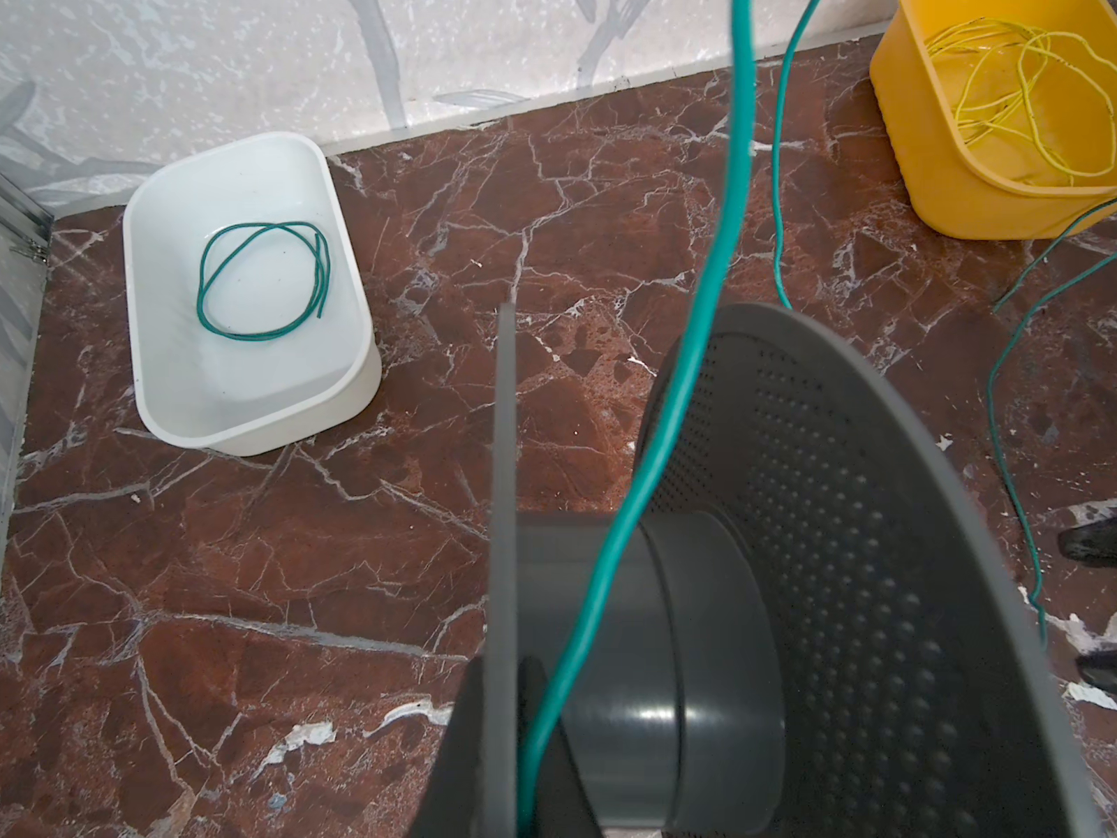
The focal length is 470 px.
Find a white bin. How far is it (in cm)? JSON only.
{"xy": [238, 397], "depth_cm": 38.4}
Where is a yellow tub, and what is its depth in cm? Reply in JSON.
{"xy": [987, 190], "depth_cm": 35.1}
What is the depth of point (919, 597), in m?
0.071
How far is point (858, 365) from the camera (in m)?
0.085
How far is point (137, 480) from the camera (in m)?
0.367
